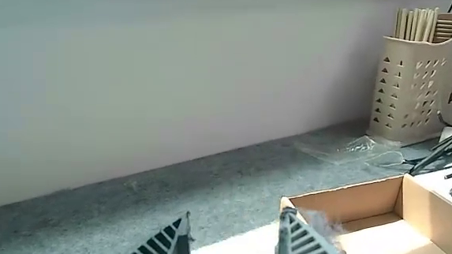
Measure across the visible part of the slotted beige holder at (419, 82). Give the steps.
True size ≈ 15.6 cm
Edge pixels: (412, 143), (419, 42)
Apparent size = √((419 − 412)² + (143 − 42)²) = 101 px
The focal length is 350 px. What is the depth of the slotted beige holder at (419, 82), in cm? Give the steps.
Distance from the camera = focal length × true size ÷ apparent size = 350 × 15.6 ÷ 101 = 54.1 cm
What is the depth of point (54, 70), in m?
0.408
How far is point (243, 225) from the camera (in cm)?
40.2
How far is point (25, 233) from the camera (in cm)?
40.1
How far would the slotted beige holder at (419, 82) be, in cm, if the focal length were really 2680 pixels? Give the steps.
Distance from the camera = focal length × true size ÷ apparent size = 2680 × 15.6 ÷ 101 = 413.9 cm
